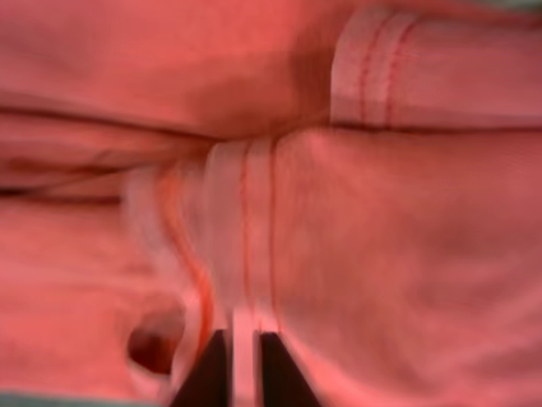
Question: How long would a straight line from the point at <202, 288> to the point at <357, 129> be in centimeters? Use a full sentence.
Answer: In the real scene, the point at <202, 288> and the point at <357, 129> are separated by 7.1 cm, point to point.

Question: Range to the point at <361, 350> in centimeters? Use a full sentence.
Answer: The camera is separated from the point at <361, 350> by 13.8 cm.

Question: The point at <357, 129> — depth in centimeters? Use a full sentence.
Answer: Relative to the camera, the point at <357, 129> sits at a depth of 12.0 cm.

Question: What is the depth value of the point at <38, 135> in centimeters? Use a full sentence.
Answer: From the lens, the point at <38, 135> is about 12.6 cm away.

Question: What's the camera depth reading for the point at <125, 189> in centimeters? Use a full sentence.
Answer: Looking through the camera, the point at <125, 189> is about 13.1 cm away.

